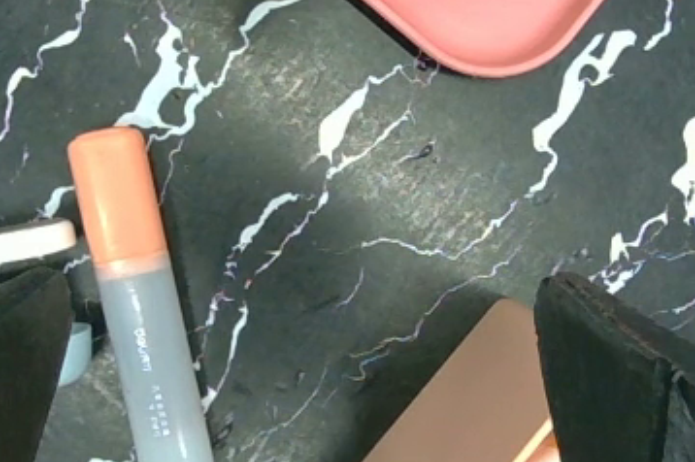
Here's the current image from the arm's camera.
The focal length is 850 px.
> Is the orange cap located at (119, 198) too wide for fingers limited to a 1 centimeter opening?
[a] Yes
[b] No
[a] Yes
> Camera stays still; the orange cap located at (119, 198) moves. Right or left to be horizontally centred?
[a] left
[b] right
[b] right
